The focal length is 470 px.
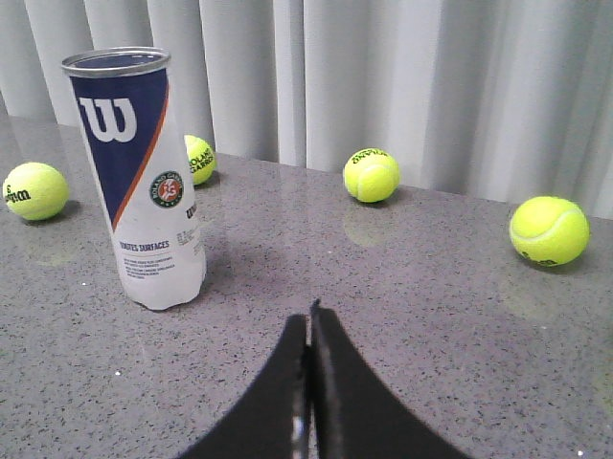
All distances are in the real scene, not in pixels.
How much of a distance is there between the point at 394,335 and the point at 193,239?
0.183 m

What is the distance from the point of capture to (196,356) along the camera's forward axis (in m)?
0.366

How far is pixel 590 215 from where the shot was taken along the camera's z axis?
0.578m

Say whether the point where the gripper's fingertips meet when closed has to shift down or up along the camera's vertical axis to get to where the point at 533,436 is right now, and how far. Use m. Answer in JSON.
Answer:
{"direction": "down", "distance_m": 0.107}

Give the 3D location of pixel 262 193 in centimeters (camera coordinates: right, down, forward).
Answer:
(-5.4, -3.3, 62.6)

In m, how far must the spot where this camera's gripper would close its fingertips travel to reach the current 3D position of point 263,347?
0.269

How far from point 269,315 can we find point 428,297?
14.4 centimetres

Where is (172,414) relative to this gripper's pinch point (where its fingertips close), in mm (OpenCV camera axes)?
(-91, 100, 202)

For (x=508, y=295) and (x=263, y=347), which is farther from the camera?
(x=508, y=295)

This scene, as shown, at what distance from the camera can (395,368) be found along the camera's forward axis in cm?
35.3

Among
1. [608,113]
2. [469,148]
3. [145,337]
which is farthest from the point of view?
[469,148]

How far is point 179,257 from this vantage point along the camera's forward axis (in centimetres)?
38.7

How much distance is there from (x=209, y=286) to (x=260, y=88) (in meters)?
0.358

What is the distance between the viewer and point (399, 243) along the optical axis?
1.677ft

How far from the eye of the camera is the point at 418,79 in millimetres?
579

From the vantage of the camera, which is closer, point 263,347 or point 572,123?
point 263,347

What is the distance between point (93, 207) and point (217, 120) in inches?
9.35

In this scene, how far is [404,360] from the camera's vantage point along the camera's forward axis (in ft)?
1.183

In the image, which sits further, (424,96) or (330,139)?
(330,139)

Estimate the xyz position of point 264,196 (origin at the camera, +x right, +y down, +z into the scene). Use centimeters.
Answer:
(-5.1, -2.9, 62.0)

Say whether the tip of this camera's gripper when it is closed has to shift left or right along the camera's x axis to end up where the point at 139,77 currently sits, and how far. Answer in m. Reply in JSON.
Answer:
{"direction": "left", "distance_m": 0.109}

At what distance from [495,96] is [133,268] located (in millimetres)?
457

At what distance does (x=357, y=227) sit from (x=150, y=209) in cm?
26.0

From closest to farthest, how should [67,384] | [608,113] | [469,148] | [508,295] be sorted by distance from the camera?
[67,384], [508,295], [608,113], [469,148]

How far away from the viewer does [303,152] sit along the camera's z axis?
0.697m

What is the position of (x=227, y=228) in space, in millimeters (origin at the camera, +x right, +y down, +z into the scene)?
(-88, 11, 546)

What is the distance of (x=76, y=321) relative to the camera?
0.404 meters
